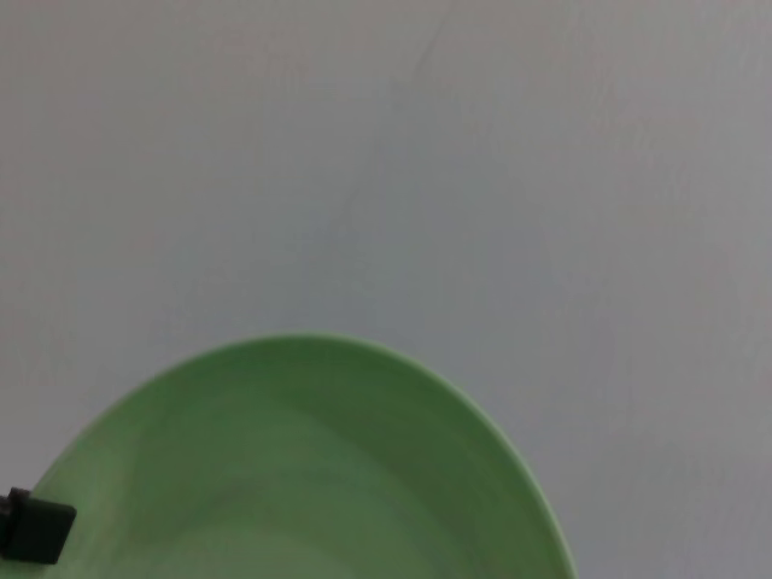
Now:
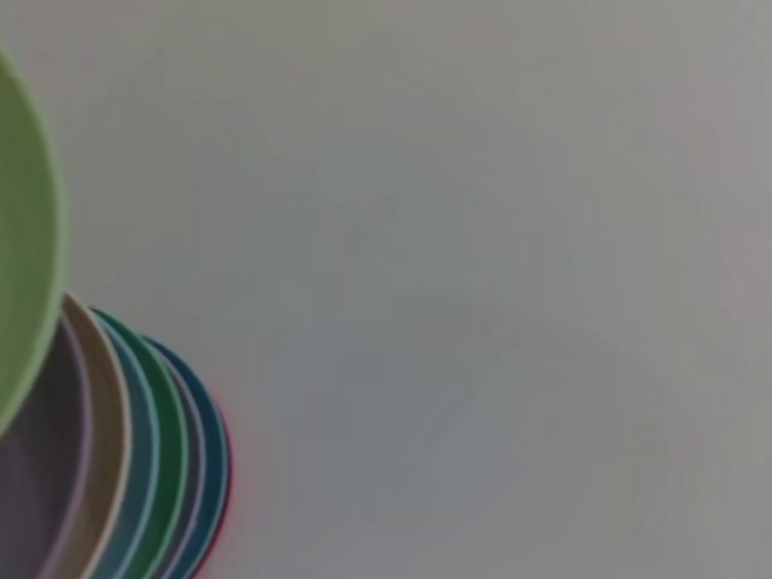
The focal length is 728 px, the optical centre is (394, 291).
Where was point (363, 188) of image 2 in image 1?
[563, 335]
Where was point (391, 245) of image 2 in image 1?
[598, 393]
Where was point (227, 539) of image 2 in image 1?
out of view
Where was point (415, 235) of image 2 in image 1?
[623, 381]
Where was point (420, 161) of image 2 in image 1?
[620, 303]
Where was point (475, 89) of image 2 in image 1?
[672, 227]
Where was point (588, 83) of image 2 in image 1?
out of view
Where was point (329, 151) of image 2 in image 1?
[525, 300]
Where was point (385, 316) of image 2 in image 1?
[600, 470]
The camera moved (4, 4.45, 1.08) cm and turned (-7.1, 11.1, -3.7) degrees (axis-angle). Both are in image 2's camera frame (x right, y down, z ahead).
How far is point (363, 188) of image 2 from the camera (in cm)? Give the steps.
Same point in image 1: (563, 335)
Lens distortion: small
Without the rotation = (563, 335) rotated by (7.1, -11.1, 3.7) degrees = (419, 251)
Shift in y = 251 - 188 = 63 px
Pixels from centre = 251 - 291 = -40 px
Depth = (focal length * move down - pixels from centre * move ahead) / shift = (728 * 4.45 - (-40) * 1.08) / 63 = (3239.6 - (-43.2)) / 63 = 3282.8 / 63 = 52.1 cm
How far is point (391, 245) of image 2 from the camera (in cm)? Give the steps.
Same point in image 1: (598, 393)
Lens distortion: small
Without the rotation = (598, 393) rotated by (7.1, -11.1, 3.7) degrees = (447, 308)
Shift in y = 308 - 245 = 63 px
Pixels from centre = 308 - 291 = 17 px
Depth = (focal length * move down - pixels from centre * move ahead) / shift = (728 * 4.45 - 17 * 1.08) / 63 = (3239.6 - 18.36) / 63 = 3221.24 / 63 = 51.1 cm
